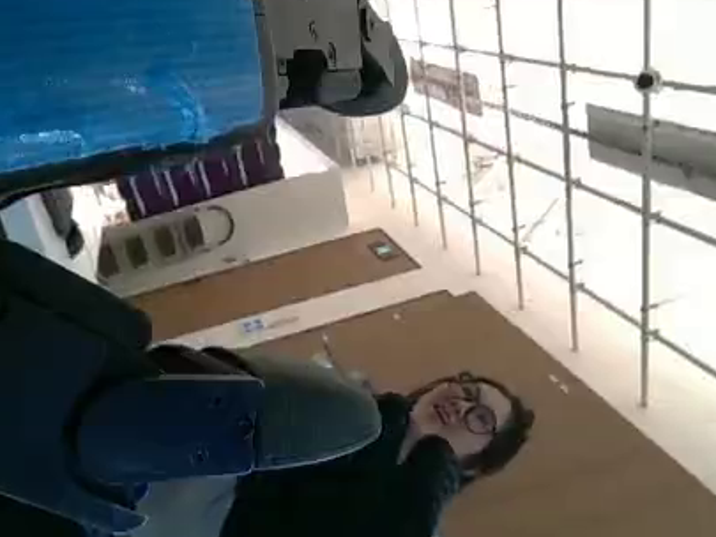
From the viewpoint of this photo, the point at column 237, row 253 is fifteen feet away.
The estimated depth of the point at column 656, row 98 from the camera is ten feet.
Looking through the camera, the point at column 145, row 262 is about fifteen feet away.
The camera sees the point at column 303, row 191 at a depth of sixteen feet.
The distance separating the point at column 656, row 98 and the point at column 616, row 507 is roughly six feet.
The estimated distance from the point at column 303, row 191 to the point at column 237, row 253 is two feet.
